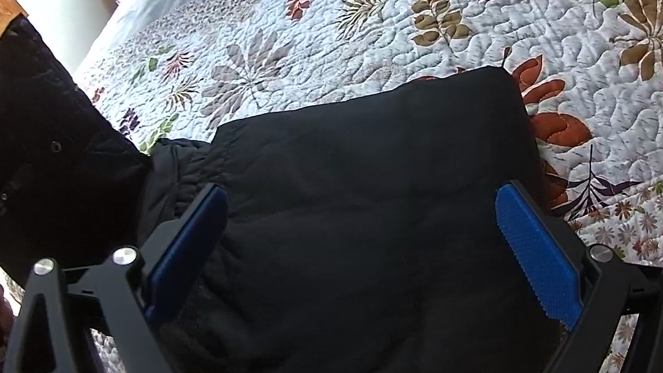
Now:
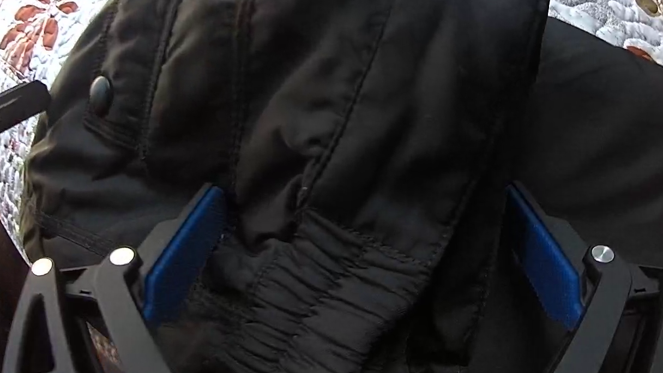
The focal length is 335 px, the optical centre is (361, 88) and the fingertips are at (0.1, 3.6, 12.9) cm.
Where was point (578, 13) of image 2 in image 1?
[366, 84]
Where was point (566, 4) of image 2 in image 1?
[359, 83]
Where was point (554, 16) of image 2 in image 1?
[349, 98]
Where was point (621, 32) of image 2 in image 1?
[402, 75]
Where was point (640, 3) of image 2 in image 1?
[420, 41]
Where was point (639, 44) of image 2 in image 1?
[420, 74]
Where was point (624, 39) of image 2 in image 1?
[405, 79]
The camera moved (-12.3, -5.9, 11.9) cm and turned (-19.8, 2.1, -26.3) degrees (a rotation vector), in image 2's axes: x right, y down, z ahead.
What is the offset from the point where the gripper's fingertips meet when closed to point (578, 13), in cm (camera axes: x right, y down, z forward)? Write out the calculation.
In image 1: (366, 84)
Lens distortion: too large to triangulate
Depth by eye ≈ 18.5 cm
Right of the camera ≈ 14.4 cm
Down from the camera ≈ -5.0 cm
From the fingertips = (right, down, depth) - fingertips = (14.4, -5.0, 18.5) - (0.1, 3.6, 12.9) = (14.3, -8.6, 5.6) cm
Between the fingers? no
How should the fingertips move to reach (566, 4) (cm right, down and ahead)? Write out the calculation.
In image 1: (359, 83)
Lens distortion: too large to triangulate
Depth by eye ≈ 19.0 cm
Right of the camera ≈ 13.8 cm
Down from the camera ≈ -5.6 cm
From the fingertips = (right, down, depth) - fingertips = (13.8, -5.6, 19.0) - (0.1, 3.6, 12.9) = (13.7, -9.2, 6.1) cm
Between the fingers? no
